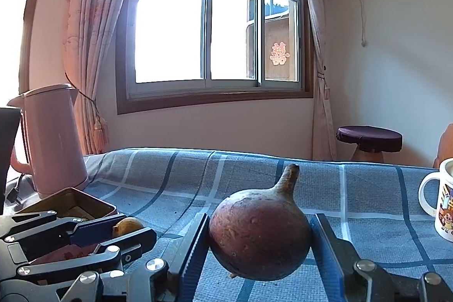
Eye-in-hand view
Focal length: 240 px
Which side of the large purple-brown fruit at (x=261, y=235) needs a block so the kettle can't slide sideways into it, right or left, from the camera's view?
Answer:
left
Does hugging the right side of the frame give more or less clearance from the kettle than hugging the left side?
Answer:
more
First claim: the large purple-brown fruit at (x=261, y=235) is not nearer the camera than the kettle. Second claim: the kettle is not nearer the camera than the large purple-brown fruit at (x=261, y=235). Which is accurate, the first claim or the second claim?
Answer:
the second claim
